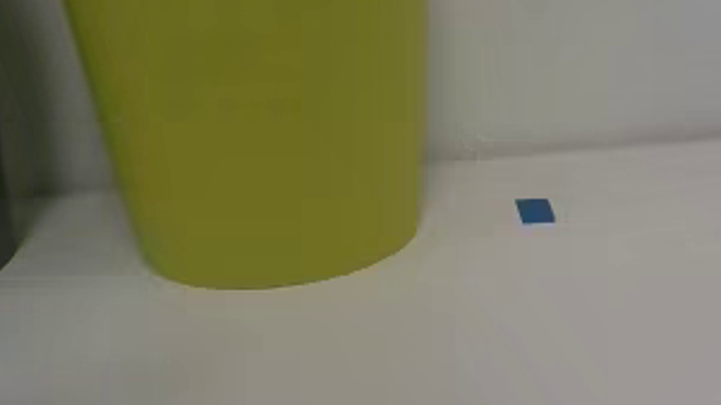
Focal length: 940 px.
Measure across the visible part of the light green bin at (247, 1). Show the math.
Actual span ≈ 16.7 cm
Edge pixels: (73, 23), (425, 23)
Apparent span = 425 − 73 = 352 px
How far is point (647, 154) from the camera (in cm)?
61.3
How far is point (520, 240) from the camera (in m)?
0.499
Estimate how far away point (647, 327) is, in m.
0.406
